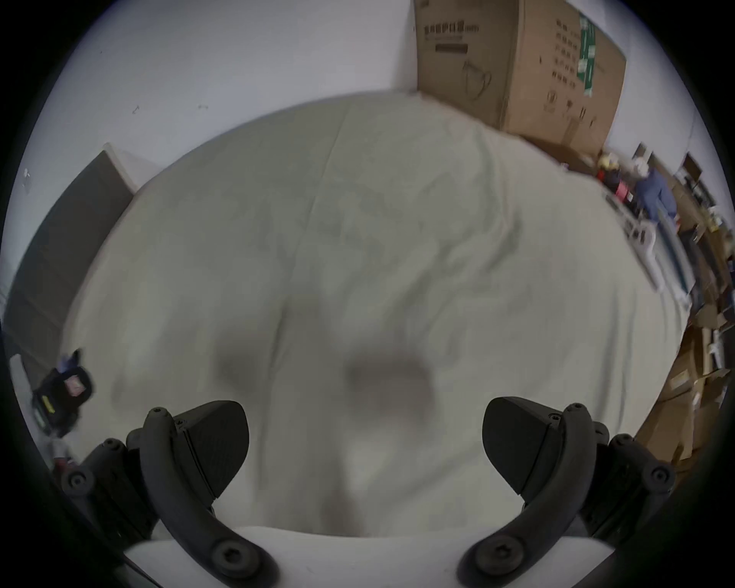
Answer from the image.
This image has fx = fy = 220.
(1) Depth to the spot at pixel column 428, row 444, please. No need to be exact.
Solution: 5 inches
(2) depth from camera for the spot at pixel column 522, row 136
No need to be exact.
Solution: 14 inches
(3) How far into the scene is the spot at pixel column 446, row 349, counting from the camera? No need to be exact.
Solution: 6 inches
(4) Is the spot at pixel column 334, row 240 or is the spot at pixel column 310, row 384 the farther one from the camera?
Solution: the spot at pixel column 334, row 240
